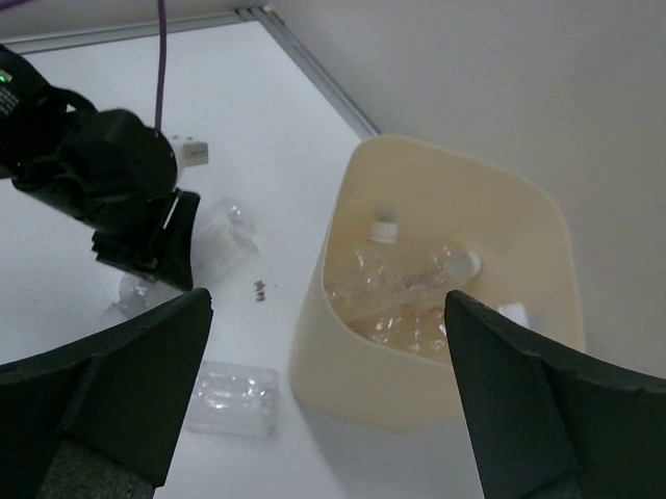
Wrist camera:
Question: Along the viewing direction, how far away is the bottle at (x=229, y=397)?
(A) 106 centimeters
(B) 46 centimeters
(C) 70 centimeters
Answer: B

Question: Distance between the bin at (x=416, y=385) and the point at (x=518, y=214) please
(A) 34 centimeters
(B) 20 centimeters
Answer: B

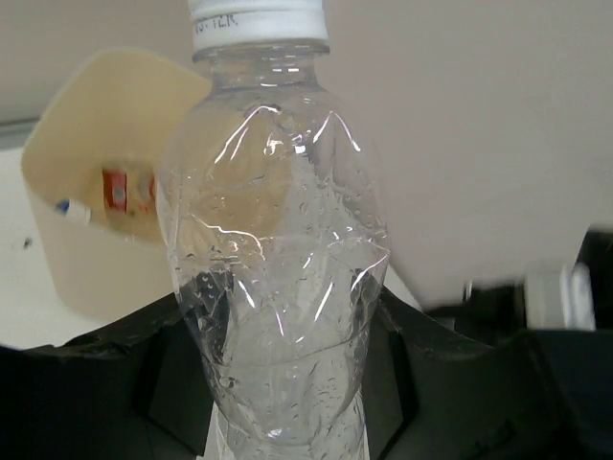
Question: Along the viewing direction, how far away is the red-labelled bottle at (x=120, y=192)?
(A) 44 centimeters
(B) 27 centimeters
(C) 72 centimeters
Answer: A

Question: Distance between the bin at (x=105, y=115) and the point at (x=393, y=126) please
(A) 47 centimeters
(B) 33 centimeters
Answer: A

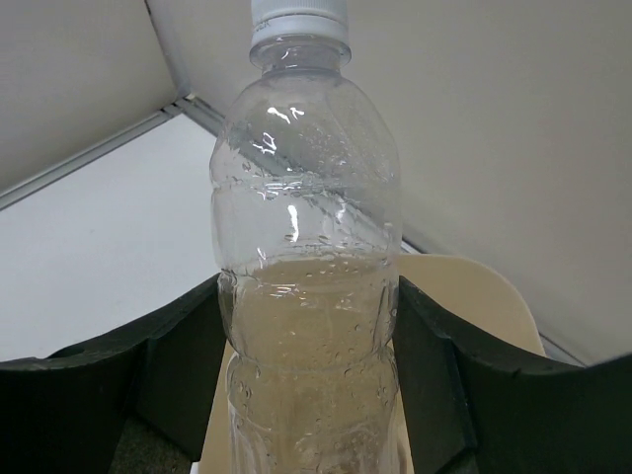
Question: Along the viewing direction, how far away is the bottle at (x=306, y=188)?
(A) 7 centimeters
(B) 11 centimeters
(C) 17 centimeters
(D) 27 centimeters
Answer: B

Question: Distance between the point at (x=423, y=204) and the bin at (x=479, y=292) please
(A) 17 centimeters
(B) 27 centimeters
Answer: B

